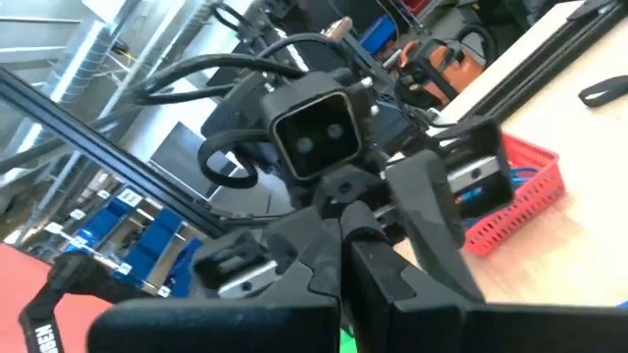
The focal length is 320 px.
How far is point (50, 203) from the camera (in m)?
3.796
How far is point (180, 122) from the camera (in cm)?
436.6
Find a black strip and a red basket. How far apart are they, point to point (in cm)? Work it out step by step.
Black strip: at (23, 97), depth ≈ 49.8 cm
Red basket: at (542, 190), depth ≈ 35.9 cm
Difference in the image plane ≈ 73.4 cm
Depth difference = 49.8 − 35.9 = 13.9 cm
Straight-line distance = √(difference in the image plane² + depth difference²) = √(73.4² + 13.9²) = 74.7 cm
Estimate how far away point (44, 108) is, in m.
0.508
